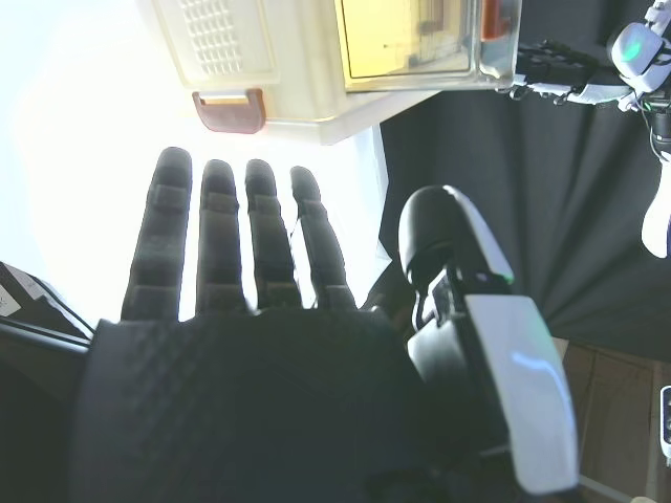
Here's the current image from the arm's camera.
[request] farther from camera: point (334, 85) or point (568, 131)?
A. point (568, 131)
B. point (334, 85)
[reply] A
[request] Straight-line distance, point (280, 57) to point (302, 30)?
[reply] 2.1 cm
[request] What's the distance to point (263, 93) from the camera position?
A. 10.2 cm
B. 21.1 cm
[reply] B
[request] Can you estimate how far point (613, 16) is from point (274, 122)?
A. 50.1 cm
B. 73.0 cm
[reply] B
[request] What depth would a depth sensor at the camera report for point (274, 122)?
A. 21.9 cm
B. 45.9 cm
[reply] A
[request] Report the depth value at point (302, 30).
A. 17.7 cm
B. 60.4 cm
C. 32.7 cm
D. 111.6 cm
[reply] A
